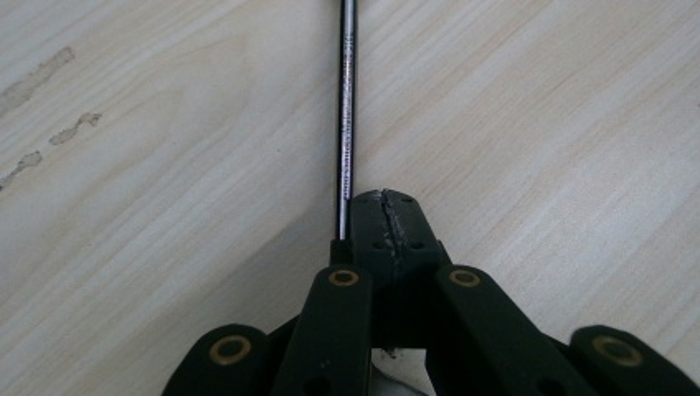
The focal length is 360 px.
Looking at pixel (198, 367) and pixel (466, 144), what sits nearer the lens is pixel (198, 367).
Judging by eye, pixel (18, 150) is 4.8 in from the camera.
Pixel (151, 329) has a depth from the camera of 4.4 in.
